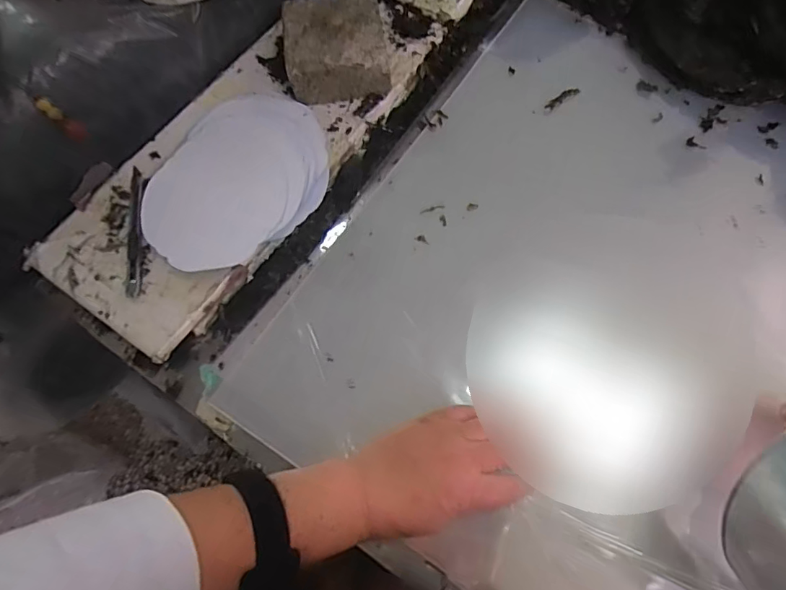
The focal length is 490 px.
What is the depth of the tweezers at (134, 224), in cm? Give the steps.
Edge pixels: (136, 166), (133, 297)
Real size across the line of sight ~ 12.2 cm
Apparent size = sqrt((136 - 133)**2 + (297 - 166)**2) = 131 px
Distance from the camera = focal length * real size / apparent size = 490 * 12.2 / 131 = 45.6 cm
